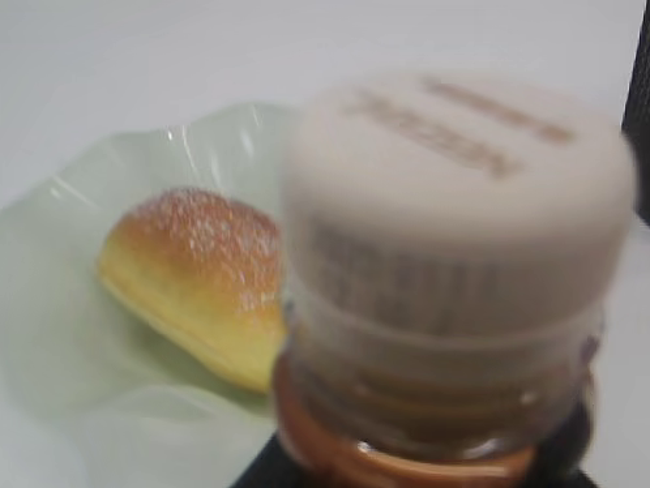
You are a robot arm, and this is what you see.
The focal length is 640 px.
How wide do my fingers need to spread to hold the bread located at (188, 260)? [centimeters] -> Probably around 5.8 centimeters.
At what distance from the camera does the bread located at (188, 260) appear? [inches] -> That's 9.2 inches.
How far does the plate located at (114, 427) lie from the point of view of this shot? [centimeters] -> I'd say 25.1 centimeters.
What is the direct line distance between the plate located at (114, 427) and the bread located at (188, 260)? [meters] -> Just about 0.074 meters.
